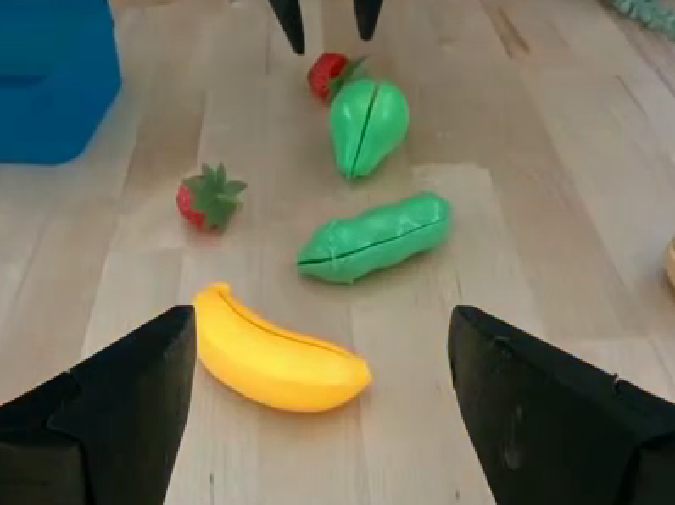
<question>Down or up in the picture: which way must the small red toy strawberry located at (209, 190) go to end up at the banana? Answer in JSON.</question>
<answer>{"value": "down"}</answer>
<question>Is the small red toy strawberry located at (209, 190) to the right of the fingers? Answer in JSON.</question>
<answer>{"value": false}</answer>
